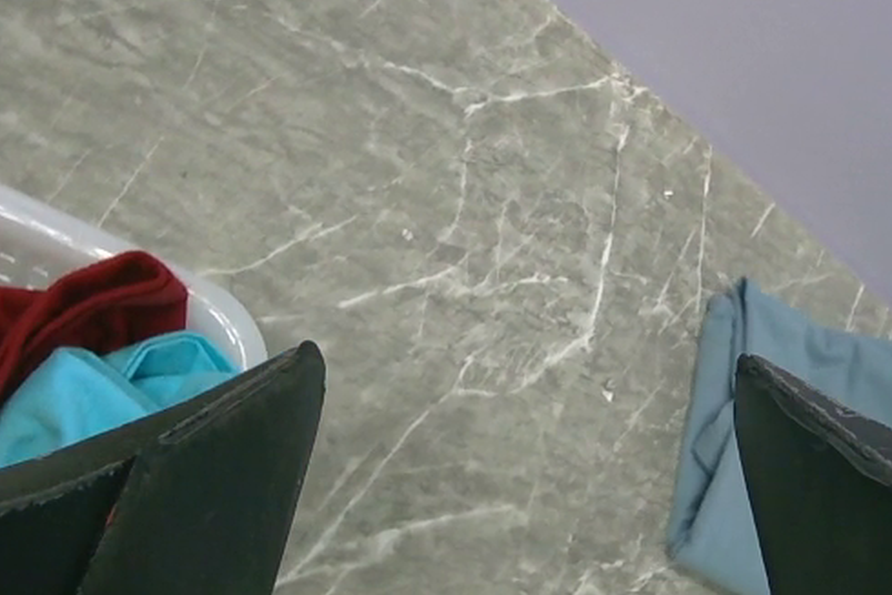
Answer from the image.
**Question:** my fingertips and the white lattice laundry basket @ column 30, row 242: how far apart?
A) 0.101 meters
B) 0.385 meters
C) 0.197 meters
**Answer:** C

